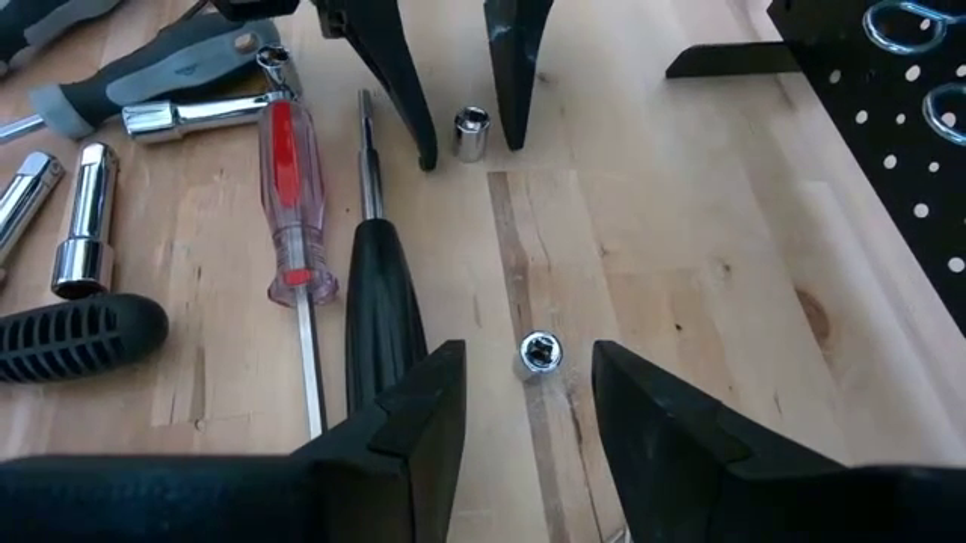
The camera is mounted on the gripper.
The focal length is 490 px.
Prompt: If a scanner moves across this frame right to left, which of the red-handled screwdriver seen at (304, 287) or the black handle seen at (71, 340) gets scanned earlier?
Response: The red-handled screwdriver

Prompt: If the gripper must move toward the black handle seen at (71, 340), should it shift left or right in this view?
Response: Left

Prompt: To move the black-handled screwdriver seen at (199, 55) away from the middle of the image, do I slide it left or right?
Response: Left

